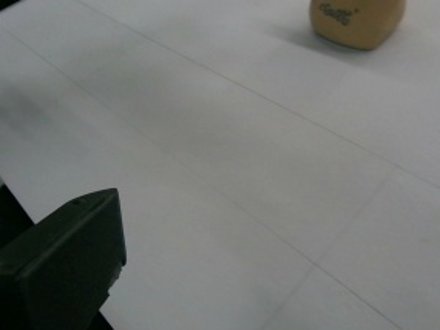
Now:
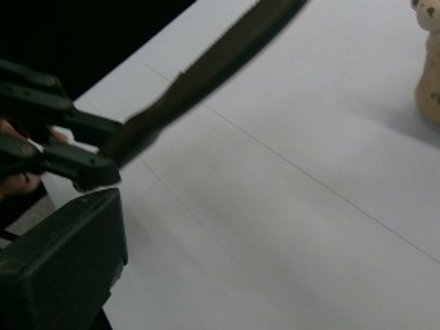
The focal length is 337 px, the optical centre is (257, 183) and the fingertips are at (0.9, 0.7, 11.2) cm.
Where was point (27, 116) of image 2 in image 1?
out of view
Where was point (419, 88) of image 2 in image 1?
[311, 5]
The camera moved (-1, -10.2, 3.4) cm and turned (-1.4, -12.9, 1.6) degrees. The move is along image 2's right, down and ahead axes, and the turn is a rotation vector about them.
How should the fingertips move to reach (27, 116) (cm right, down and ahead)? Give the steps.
Match in image 1: out of view, so can't triangulate
Depth by eye ≈ 20.8 cm
Right of the camera ≈ -14.4 cm
Down from the camera ≈ -4.2 cm
Offset = (right, down, depth) - fingertips = (-14.4, -4.2, 20.8) - (0.9, 0.7, 11.2) = (-15.3, -4.9, 9.6) cm
Between the fingers? no
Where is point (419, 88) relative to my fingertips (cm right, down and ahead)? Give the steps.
Match in image 1: (311, 5)
Lens distortion: small
Corrected for the turn = (311, 5) rotated by (1.4, 12.9, -1.6) degrees = (389, -20)
Disparity in y = -20 - 88 = -108 px
Pixels from centre = -20 - 183 = -203 px
Depth = (focal length * move down - pixels from centre * move ahead) / disparity = (337 * (-10.2) - (-203) * 3.4) / (-108) = (-3437.4 - (-690.2)) / (-108) = -2747.2 / (-108) = 25.4 cm
Right of the camera = (x - centre x) * depth / focal length = (419 - 257) * 25.4 / 337 = 12.2 cm
Down from the camera = (y - centre y) * depth / focal length = (88 - 183) * 25.4 / 337 = -7.2 cm
Offset = (right, down, depth) - fingertips = (12.2, -7.2, 25.4) - (0.9, 0.7, 11.2) = (11.3, -7.9, 14.2) cm
Between the fingers? no
